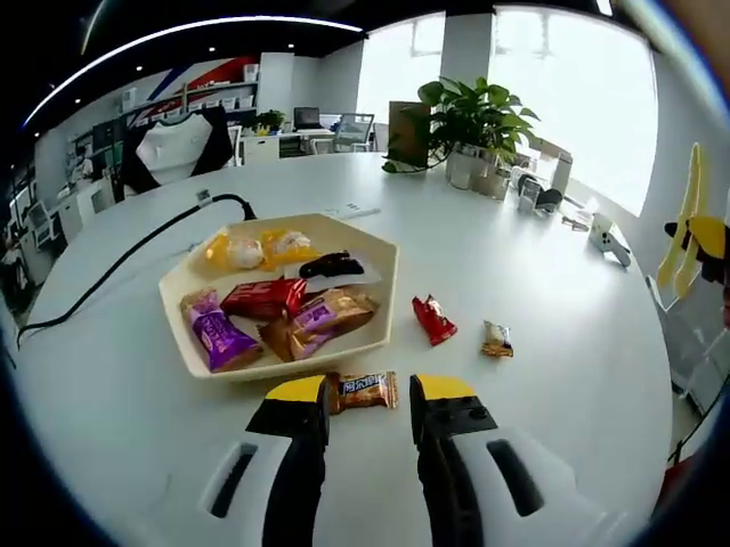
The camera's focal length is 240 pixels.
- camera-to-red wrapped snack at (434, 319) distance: 18 cm
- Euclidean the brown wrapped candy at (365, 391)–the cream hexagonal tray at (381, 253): 13 cm
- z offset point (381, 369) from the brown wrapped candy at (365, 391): 2 cm
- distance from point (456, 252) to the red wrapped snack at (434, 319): 15 cm
